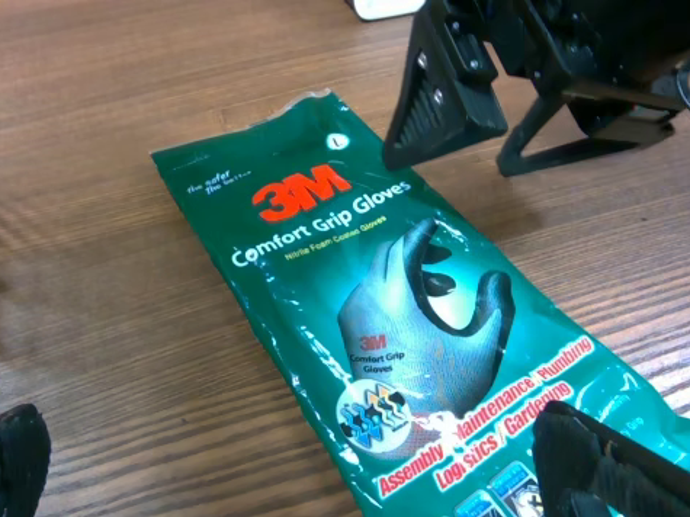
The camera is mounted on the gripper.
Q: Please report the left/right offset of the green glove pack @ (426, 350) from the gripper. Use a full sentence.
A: Relative to the jaws, the side-to-side position of the green glove pack @ (426, 350) is 6.1 centimetres to the right.
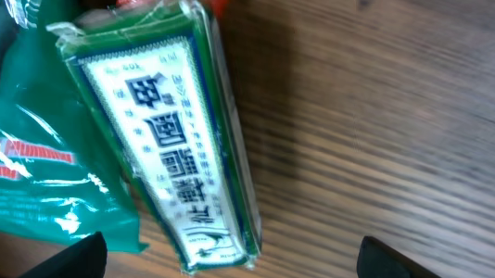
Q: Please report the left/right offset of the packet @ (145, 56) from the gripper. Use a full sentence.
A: Relative to the jaws, the side-to-side position of the packet @ (145, 56) is 1.9 centimetres to the left.
